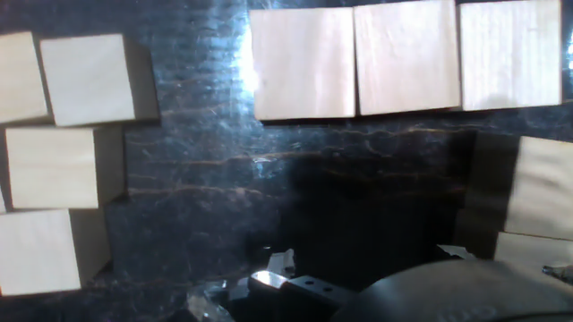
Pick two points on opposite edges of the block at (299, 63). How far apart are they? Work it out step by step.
Physical size ~ 5.6 cm
Opposite edges: (254, 65), (353, 62)
Size in the image = sqrt((353 - 254)**2 + (65 - 62)**2) = 99 px
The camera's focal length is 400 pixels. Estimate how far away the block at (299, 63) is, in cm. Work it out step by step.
Depth = focal length * physical size / size in the image = 400 * 5.6 / 99 = 22.6 cm
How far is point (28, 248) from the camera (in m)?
0.25
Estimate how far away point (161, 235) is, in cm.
29.8
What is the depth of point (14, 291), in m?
0.25
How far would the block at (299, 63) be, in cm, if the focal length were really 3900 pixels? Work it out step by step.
Depth = focal length * physical size / size in the image = 3900 * 5.6 / 99 = 220.6 cm
